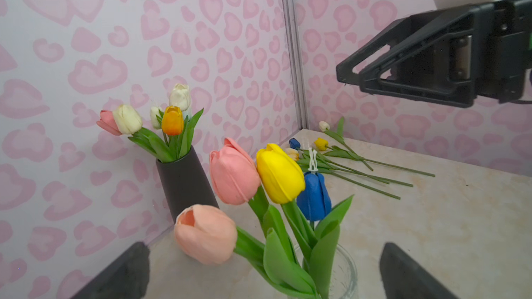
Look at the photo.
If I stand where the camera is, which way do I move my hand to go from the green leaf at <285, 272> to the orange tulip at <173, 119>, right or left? left
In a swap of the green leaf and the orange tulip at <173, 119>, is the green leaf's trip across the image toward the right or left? left
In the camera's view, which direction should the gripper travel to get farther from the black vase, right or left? right
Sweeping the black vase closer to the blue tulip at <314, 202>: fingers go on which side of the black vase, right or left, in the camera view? left
